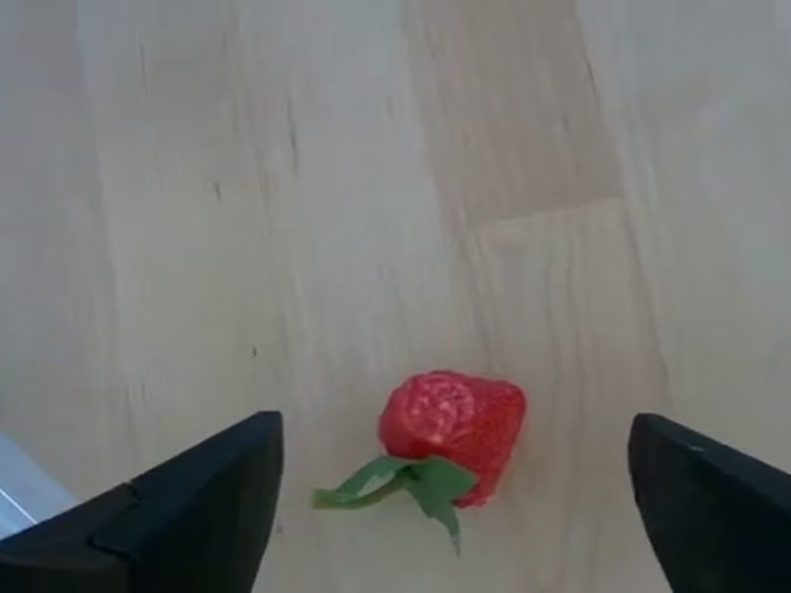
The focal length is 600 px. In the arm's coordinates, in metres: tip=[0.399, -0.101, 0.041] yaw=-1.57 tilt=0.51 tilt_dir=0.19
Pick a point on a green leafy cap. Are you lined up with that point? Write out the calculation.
Green leafy cap: pixel (438, 484)
Where the gripper would land: (454, 442)
Offset right in the picture: about -0.004 m
Offset up in the picture: about -0.009 m
Picture right, in the arm's axes = (cos(yaw), sin(yaw)) = (cos(-1.57), sin(-1.57)) = (0.001, -1.000)
Picture up, in the arm's axes = (-sin(yaw), cos(yaw)) = (1.000, 0.001)
Move = offset right * picture right + offset up * picture up = -0.004 * (0.001, -1.000) + (-0.009) * (1.000, 0.001) = (-0.009, 0.004) m
New position = tip + move = (0.399, -0.101) + (-0.009, 0.004) = (0.390, -0.097) m
Distance to move = sqrt((-0.009)^2 + 0.004^2) = 0.010 m
Lined up (within 0.02 m)? 0.010 < 0.02, so yes
